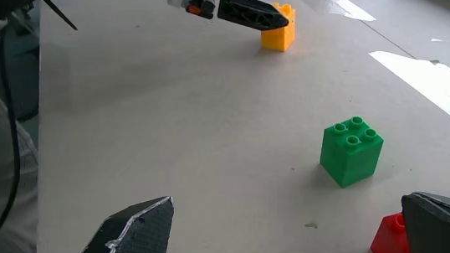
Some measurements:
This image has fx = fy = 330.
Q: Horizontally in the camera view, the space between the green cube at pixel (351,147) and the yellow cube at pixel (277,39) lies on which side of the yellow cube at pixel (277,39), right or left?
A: right
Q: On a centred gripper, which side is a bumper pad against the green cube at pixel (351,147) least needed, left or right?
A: left
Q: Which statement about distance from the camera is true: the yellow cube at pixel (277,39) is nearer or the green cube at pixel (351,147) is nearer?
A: the green cube is nearer
